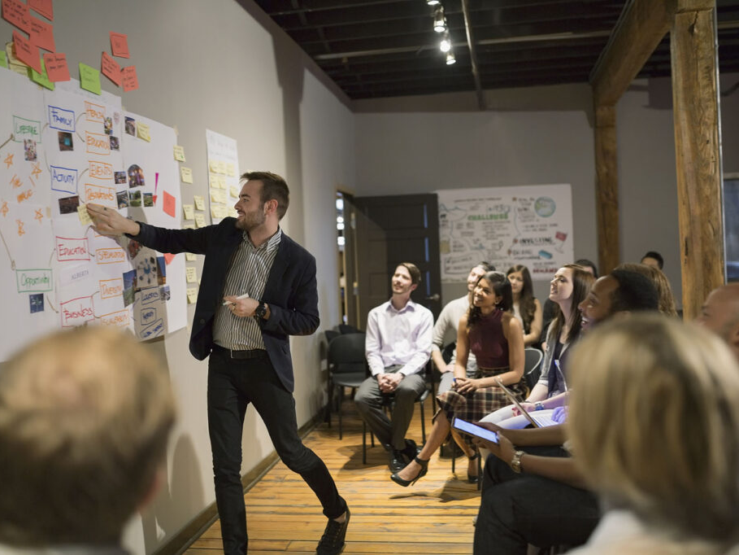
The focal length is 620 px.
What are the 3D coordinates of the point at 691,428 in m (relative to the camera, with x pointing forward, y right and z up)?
(0.77, 0.40, -0.19)

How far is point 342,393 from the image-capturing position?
5.53 metres

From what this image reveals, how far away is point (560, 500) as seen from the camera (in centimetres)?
182

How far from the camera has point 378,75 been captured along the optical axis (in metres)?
6.63

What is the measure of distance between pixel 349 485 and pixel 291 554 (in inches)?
39.4

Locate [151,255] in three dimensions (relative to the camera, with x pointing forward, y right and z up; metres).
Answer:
(2.81, -0.98, 0.10)

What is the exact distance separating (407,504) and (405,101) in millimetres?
5148

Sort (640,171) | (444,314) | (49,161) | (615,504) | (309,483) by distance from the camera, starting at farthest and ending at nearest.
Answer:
(640,171)
(444,314)
(309,483)
(49,161)
(615,504)

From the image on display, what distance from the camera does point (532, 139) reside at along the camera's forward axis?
7.21 m

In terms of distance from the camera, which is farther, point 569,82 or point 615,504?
point 569,82

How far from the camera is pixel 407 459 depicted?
13.8 ft

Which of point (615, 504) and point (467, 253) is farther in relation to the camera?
point (467, 253)

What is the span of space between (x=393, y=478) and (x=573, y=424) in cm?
297

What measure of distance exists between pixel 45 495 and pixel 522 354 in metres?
3.20

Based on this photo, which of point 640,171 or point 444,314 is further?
point 640,171

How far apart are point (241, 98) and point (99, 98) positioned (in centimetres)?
161

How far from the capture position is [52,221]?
2.18 meters

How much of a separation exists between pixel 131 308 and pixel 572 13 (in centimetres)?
419

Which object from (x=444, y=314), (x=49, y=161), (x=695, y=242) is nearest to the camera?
(x=49, y=161)

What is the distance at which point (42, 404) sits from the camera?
2.31 feet

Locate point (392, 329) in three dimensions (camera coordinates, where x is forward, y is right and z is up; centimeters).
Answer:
(475, 17, -39)

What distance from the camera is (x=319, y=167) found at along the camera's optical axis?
5.87 meters

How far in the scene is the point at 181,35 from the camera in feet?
10.6
